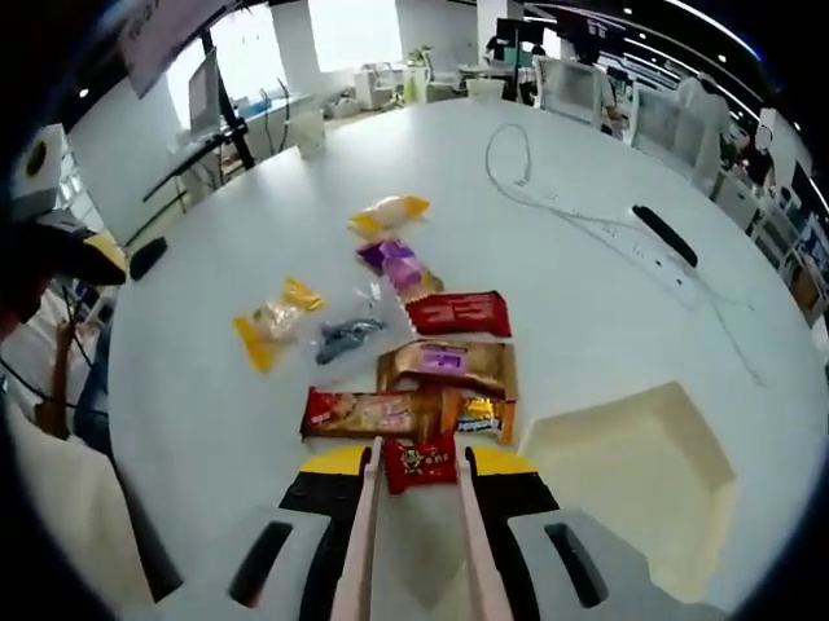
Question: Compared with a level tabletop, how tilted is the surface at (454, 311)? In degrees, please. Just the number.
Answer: 5

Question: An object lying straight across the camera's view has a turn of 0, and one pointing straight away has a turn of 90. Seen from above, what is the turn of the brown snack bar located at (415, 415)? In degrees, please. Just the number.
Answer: 1

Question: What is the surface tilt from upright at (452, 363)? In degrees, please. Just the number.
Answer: 85

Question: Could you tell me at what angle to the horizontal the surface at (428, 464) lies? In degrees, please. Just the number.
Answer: 6

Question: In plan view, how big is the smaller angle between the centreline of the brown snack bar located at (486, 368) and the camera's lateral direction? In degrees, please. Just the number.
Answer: 5

